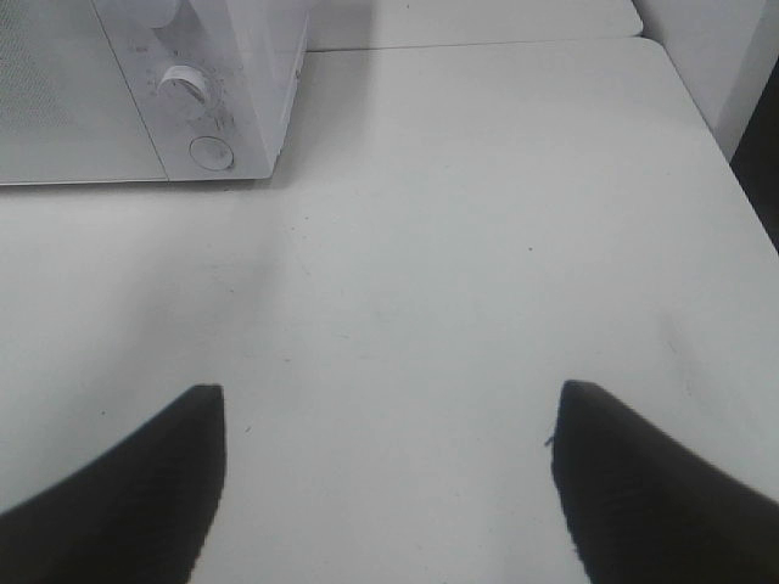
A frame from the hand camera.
Current distance from fingertips to the round button @ [209, 151]? Answer: around 0.440 m
On which side, left or right, of the fingers is the boxy white microwave oven? Answer: left
From the tips of the fingers, how far forward along the approach axis is the boxy white microwave oven? Answer: around 0.392 m
Determine, in the wrist camera frame, whether the TCP must shift up or down to point straight at the boxy white microwave oven. Answer: up
